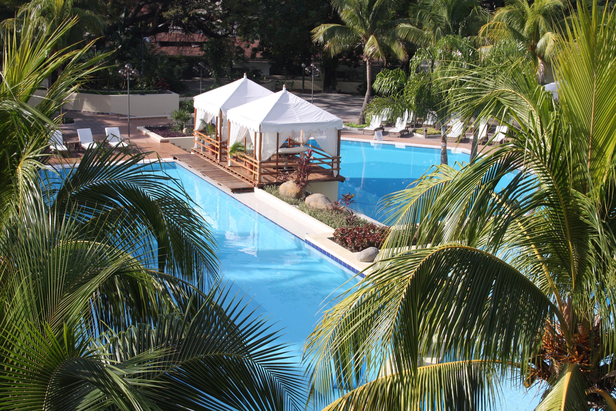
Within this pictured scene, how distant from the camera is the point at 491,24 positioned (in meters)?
20.8

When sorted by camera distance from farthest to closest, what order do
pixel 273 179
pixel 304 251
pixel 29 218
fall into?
pixel 273 179, pixel 304 251, pixel 29 218

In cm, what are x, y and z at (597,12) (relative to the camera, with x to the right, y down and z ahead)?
(164, -109, 322)

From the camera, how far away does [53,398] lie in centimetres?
241

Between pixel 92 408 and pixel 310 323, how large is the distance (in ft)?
21.7

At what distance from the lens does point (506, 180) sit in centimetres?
1716

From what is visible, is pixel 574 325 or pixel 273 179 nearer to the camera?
pixel 574 325

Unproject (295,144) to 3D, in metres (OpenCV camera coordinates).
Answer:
(-0.38, -1.90, 17.67)

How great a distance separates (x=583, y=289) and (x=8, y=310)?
3188 mm

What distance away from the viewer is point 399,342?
2.81 meters

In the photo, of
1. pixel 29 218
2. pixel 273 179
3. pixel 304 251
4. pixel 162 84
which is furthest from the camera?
pixel 162 84

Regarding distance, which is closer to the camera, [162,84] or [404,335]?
[404,335]

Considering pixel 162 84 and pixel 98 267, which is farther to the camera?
pixel 162 84

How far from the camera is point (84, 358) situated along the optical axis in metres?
2.41

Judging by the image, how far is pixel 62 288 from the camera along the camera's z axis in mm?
3250

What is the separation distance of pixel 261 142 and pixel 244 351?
466 inches

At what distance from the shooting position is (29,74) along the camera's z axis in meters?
4.05

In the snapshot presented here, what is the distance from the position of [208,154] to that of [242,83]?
2.48 m

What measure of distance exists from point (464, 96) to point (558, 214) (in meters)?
1.51

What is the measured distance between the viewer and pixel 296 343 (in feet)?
26.9

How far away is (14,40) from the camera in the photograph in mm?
3838

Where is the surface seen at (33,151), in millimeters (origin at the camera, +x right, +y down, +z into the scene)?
(-1835, -361, 3787)

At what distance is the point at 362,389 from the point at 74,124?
22.0 m
